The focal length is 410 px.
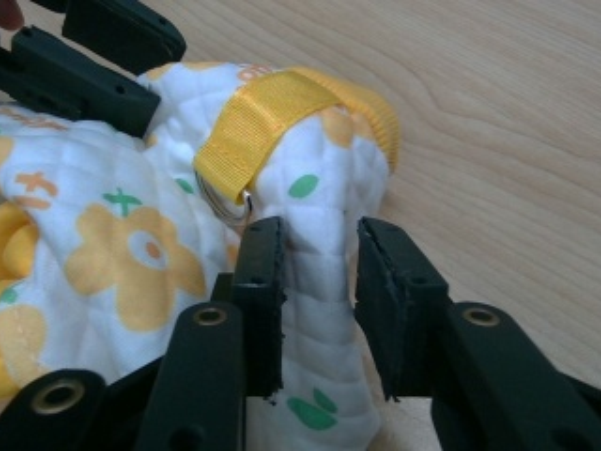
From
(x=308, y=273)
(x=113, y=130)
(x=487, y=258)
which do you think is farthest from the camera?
(x=487, y=258)

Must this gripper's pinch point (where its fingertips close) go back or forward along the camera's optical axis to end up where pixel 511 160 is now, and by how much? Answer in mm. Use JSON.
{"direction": "forward", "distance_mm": 55}

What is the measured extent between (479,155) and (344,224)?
11.0cm

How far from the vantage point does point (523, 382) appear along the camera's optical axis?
0.175ft

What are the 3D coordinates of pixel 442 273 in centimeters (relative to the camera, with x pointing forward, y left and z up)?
(14.7, -5.0, -1.7)

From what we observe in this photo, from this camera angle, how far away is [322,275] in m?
0.084

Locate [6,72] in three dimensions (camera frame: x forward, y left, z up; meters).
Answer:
(0.095, 0.071, 0.037)

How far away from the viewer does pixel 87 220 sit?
80mm

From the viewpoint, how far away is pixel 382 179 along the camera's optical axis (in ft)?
0.359

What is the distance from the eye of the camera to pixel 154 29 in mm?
137

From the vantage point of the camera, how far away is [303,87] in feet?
0.329

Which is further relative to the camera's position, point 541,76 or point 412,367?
point 541,76

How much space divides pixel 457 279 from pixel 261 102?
95mm

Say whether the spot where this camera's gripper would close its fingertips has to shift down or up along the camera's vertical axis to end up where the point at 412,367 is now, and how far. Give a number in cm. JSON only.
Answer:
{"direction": "down", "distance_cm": 1.8}

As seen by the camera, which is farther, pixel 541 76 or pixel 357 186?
pixel 541 76

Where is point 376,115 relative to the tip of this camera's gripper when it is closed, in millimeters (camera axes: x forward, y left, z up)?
(3, -17, 37)

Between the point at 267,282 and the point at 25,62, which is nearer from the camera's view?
the point at 267,282

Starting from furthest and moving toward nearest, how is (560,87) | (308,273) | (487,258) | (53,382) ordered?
(560,87), (487,258), (308,273), (53,382)

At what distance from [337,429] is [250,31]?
0.706ft

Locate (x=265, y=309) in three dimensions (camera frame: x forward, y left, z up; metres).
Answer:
(0.066, 0.006, -0.014)

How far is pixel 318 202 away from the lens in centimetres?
8.6

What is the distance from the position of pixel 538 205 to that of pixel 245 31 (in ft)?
0.582

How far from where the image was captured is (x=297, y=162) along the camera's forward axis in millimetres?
88

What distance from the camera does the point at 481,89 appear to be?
189 mm

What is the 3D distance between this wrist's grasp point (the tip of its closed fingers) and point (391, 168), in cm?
3.6

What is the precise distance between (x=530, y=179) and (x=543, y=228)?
0.87 inches

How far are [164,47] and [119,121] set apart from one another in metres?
0.049
